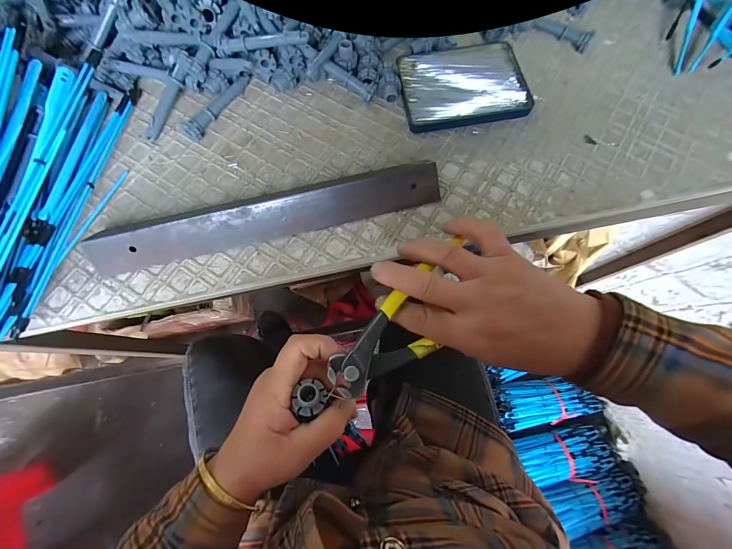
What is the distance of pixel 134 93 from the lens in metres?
0.335

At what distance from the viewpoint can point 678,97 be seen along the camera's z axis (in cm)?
32.6

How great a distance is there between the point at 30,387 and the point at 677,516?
5.770 ft

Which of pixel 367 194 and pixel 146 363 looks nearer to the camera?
pixel 367 194

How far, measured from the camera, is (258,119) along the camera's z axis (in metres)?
0.330

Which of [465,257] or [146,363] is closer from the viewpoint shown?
[465,257]

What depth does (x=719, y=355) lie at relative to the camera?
6.85 inches

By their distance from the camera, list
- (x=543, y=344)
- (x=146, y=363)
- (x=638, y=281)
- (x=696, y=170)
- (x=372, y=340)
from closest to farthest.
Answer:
(x=543, y=344), (x=372, y=340), (x=696, y=170), (x=638, y=281), (x=146, y=363)

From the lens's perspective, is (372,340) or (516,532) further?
(516,532)

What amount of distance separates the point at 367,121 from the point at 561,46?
0.784 feet

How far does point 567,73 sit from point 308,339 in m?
0.392

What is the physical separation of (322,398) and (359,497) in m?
0.159

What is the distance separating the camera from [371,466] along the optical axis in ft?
1.113

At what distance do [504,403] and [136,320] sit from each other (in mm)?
1047

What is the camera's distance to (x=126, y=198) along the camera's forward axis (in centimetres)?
30.4

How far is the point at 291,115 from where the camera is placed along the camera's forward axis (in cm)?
33.1

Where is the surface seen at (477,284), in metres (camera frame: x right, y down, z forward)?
(0.073, 0.006, 0.204)

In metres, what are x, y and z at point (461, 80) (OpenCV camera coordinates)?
(0.104, -0.210, 0.336)

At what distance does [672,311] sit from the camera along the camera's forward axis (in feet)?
2.248

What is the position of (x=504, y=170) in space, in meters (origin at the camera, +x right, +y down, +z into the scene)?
(0.138, -0.104, 0.309)

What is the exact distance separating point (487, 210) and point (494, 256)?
9.8cm

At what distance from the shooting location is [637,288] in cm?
75.1

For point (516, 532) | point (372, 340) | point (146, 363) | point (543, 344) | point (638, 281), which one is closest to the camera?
point (543, 344)
